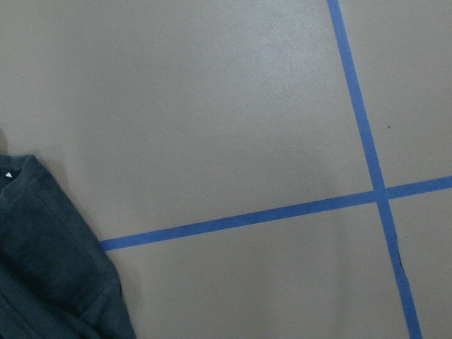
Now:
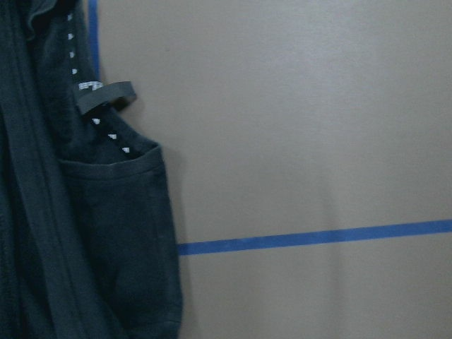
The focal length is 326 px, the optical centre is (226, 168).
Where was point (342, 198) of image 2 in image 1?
[170, 199]
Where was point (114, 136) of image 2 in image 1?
out of view
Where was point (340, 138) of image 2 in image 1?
[169, 145]
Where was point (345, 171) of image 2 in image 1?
[173, 175]
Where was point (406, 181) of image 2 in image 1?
[225, 179]
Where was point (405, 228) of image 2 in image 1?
[225, 222]
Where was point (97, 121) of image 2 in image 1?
out of view
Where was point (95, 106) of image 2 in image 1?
out of view
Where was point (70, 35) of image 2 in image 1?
out of view
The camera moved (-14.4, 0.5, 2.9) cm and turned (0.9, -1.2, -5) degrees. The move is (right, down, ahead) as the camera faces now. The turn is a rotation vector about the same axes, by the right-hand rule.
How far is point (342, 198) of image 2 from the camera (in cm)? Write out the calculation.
Same point in image 1: (170, 199)
Lens distortion: small
Corrected for the turn = (170, 199) rotated by (-0.9, 1.2, 5) degrees = (174, 199)
Parallax in x = 174 - 342 = -168 px
Pixels from centre = 174 - 226 = -52 px
Depth = (focal length * move right - pixels from centre * move ahead) / parallax = (326 * (-14.4) - (-52) * 2.9) / (-168) = (-4694.4 - (-150.8)) / (-168) = -4543.6 / (-168) = 27.0 cm
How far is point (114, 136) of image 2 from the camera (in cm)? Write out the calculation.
Same point in image 1: out of view, so can't triangulate
Depth: about 30.0 cm
